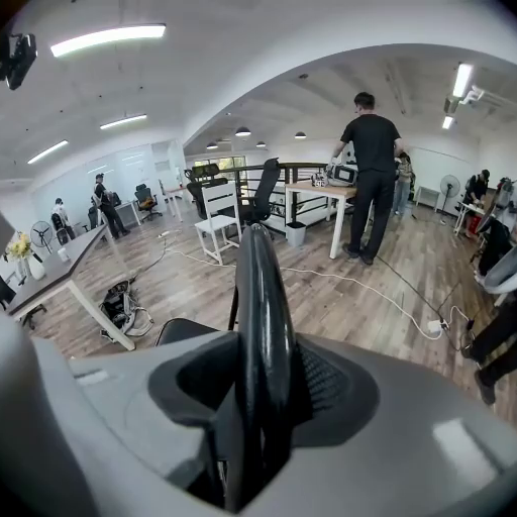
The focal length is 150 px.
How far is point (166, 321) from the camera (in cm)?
109.8
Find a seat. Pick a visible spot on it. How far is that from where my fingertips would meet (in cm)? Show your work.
Where the fingertips would meet: at (255, 329), depth ≈ 10.7 cm
Seat: at (221, 196), depth ≈ 144.1 cm
Ahead = object depth − fingertip depth = 144.1 − 10.7 = 133.4 cm
Right of the fingertips ≈ -42.7 cm
Down from the fingertips ≈ -67.5 cm
Total distance = √(ahead² + right² + down²) = √(133.4² + (-42.7)² + (-67.5)²) = 155.5 cm
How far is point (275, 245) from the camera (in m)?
2.032
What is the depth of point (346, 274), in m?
1.452
